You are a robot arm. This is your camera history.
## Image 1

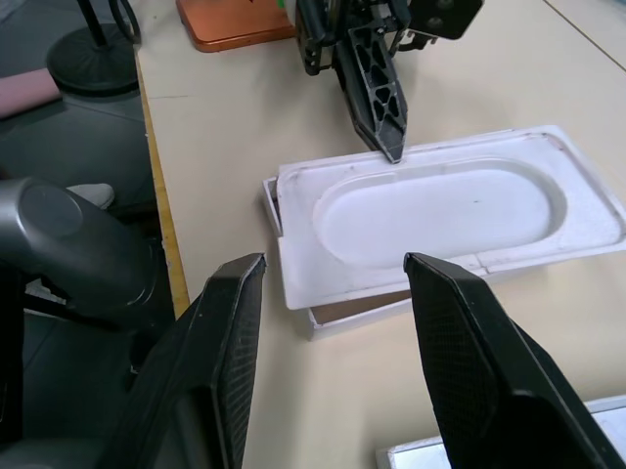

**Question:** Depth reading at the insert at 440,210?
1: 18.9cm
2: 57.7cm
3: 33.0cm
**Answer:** 1

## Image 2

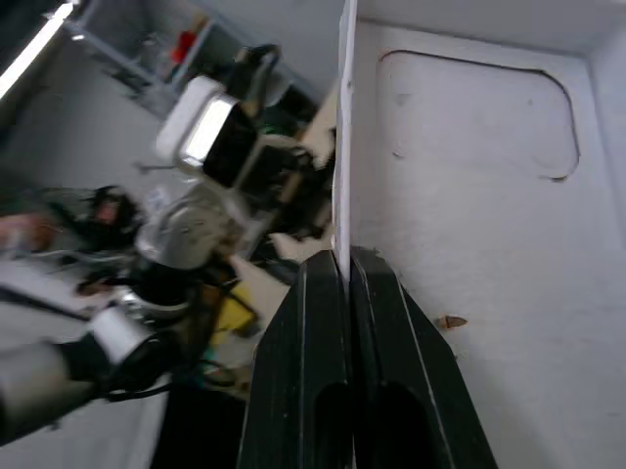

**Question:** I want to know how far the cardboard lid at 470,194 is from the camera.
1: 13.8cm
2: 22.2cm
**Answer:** 1

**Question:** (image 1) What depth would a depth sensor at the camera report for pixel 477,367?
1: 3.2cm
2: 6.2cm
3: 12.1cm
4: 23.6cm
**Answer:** 2

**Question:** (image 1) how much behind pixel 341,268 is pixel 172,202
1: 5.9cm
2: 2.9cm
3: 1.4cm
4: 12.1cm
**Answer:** 1

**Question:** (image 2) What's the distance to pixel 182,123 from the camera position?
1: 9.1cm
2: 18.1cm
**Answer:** 2

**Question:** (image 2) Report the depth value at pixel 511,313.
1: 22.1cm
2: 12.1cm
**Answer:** 2

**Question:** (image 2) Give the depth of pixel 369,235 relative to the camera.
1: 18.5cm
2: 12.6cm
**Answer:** 2

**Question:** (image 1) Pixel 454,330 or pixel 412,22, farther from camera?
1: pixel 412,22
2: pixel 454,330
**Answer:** 1

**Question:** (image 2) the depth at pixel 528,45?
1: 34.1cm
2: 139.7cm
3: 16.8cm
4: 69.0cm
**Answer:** 3

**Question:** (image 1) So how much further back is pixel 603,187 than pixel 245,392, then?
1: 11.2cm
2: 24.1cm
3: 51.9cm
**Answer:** 1

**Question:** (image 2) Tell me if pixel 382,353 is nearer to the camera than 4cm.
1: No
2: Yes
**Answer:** 1

